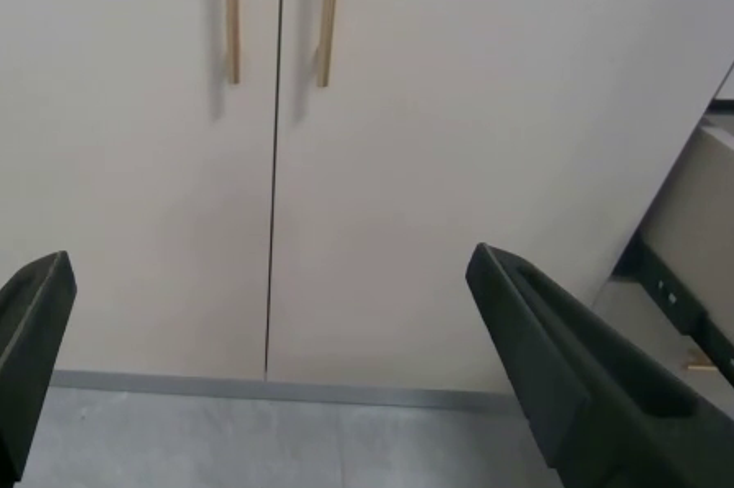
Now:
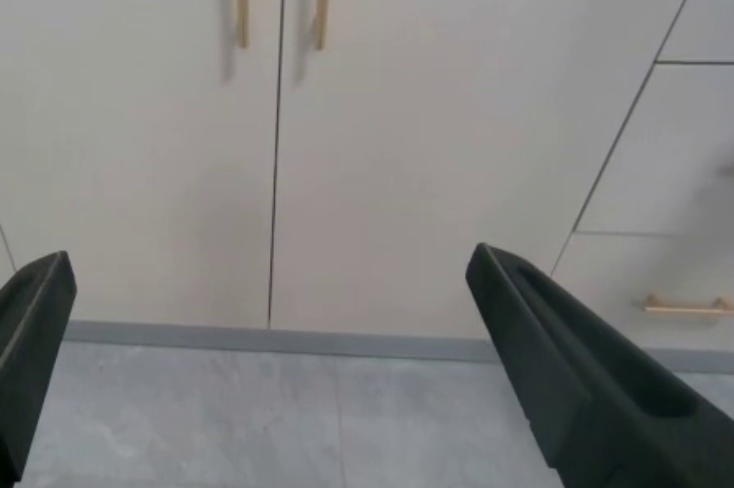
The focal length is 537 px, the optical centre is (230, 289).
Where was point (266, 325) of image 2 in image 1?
[263, 376]
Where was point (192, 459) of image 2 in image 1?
out of view
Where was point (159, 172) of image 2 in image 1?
[141, 218]
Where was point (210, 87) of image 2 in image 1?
[197, 127]
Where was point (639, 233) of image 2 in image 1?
hidden
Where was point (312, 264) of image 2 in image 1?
[313, 315]
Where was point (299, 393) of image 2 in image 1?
[298, 449]
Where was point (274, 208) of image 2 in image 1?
[271, 257]
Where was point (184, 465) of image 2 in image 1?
out of view
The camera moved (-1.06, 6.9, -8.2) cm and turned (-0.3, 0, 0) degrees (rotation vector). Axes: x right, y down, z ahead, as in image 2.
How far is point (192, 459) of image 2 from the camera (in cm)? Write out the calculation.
In image 1: out of view, so can't triangulate
Depth ≈ 85.2 cm
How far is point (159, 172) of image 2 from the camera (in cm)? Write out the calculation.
In image 1: (141, 218)
Lens distortion: small
With the camera's turn undone = (141, 218) rotated by (0.3, 0, 0) degrees = (141, 215)
Shift in y = 215 - 172 = 43 px
Pixels from centre = 215 - 289 = -74 px
Depth = (focal length · move down - pixels from centre · move ahead) / shift = (537 · 6.9 - (-74) · (-8.2)) / 43 = (3705.3 - 606.8) / 43 = 3098.5 / 43 = 72.1 cm
